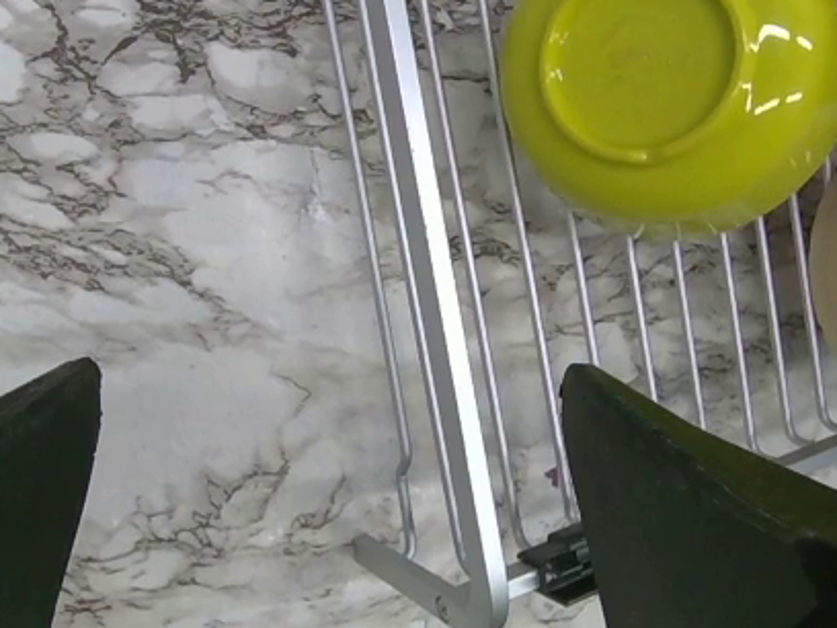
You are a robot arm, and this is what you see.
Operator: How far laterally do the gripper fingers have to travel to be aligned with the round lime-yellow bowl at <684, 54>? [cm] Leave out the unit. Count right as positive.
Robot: 9.6
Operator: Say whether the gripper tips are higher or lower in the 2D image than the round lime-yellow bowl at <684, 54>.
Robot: lower
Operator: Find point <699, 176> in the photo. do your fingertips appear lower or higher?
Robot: lower
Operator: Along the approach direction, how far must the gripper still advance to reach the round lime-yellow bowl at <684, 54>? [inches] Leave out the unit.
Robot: 4.4
